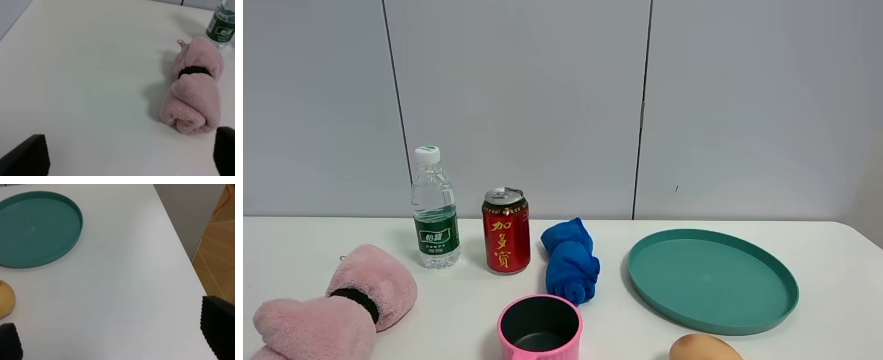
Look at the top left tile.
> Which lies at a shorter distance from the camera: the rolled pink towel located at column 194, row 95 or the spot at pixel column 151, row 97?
the rolled pink towel located at column 194, row 95
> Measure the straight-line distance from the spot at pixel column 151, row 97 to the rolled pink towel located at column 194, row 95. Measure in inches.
4.7 in
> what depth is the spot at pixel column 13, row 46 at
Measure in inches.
20.1 in
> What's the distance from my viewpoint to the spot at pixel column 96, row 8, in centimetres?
64.8 cm
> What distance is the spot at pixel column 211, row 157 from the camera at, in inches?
13.3 in
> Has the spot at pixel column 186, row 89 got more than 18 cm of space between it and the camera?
yes
